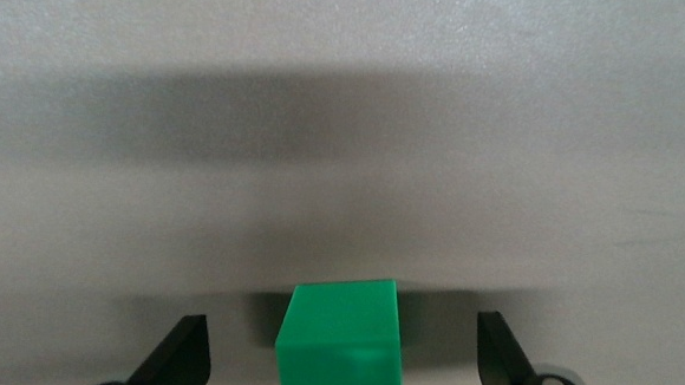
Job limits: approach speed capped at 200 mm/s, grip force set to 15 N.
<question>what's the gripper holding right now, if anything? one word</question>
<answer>Nothing</answer>
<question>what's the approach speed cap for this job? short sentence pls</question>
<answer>The approach speed is capped at 200 mm/s.</answer>
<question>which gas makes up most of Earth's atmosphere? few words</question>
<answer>nitrogen gas</answer>
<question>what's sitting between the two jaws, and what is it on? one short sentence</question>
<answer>A green block is on the grey surface between the jaws.</answer>
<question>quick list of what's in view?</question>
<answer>green block, two black gripper fingers, grey surface</answer>
